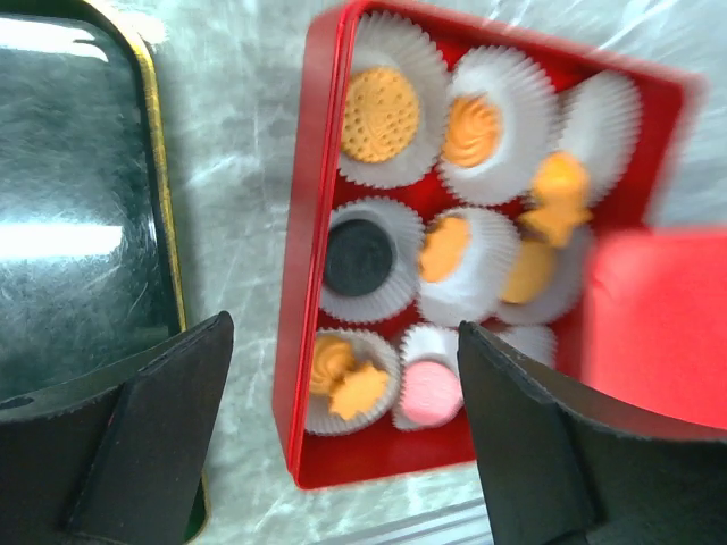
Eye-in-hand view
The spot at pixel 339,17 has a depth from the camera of 17cm.
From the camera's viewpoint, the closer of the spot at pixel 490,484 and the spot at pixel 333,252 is the spot at pixel 490,484.
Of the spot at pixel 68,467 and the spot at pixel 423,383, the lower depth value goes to the spot at pixel 68,467.
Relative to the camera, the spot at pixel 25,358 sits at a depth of 23cm.
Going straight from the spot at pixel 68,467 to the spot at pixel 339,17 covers 17cm.
